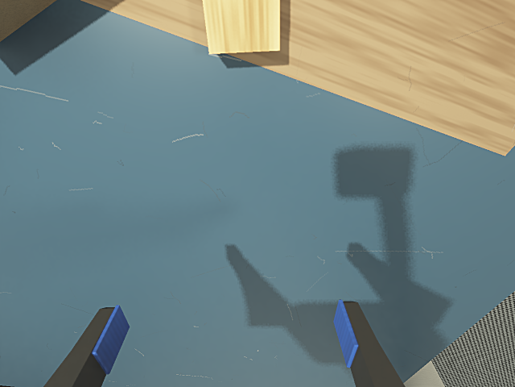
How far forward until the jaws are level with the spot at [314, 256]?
About 92 millimetres along the axis.
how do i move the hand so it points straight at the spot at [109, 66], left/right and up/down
Adjust 68 millimetres left and 79 millimetres up.
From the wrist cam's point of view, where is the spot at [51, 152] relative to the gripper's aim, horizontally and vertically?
About 122 millimetres left and 29 millimetres up.
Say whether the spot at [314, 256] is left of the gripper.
no
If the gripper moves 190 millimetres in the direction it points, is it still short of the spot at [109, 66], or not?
no
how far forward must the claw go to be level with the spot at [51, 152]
96 millimetres forward.
